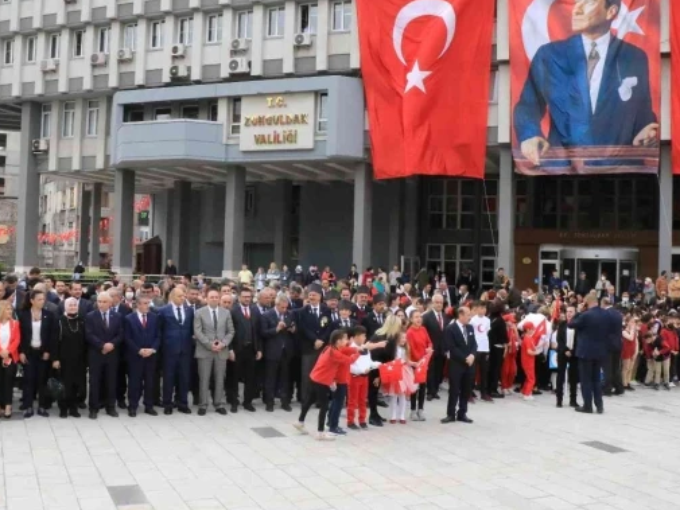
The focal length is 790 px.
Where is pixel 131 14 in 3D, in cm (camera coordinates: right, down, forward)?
(-981, -1133, 3703)

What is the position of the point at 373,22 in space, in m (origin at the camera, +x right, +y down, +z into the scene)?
(1.27, -8.77, 29.59)

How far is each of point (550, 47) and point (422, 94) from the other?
186 inches

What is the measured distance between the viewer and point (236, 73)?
112 feet

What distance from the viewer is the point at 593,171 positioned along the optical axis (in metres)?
27.0

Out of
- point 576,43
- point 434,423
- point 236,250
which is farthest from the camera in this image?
point 236,250

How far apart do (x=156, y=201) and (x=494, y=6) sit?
28831 millimetres

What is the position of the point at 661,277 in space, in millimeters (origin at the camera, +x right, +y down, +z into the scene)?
(10149, 721, 24858)

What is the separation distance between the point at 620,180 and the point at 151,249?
2385cm

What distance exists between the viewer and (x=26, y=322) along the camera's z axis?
1109cm

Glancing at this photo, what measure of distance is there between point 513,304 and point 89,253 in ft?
131

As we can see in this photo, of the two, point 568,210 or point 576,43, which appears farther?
point 568,210

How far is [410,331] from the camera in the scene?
38.3 feet

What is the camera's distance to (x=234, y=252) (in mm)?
35030

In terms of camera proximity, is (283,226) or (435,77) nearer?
(435,77)

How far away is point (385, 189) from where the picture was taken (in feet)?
128

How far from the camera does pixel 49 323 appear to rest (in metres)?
11.1

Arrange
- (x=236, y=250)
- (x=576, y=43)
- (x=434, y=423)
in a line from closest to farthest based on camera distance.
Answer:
(x=434, y=423), (x=576, y=43), (x=236, y=250)

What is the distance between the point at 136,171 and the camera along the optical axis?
3979cm

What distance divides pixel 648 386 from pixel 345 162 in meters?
19.4

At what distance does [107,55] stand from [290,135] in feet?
37.2

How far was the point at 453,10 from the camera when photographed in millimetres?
28249

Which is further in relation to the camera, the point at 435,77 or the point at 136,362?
the point at 435,77
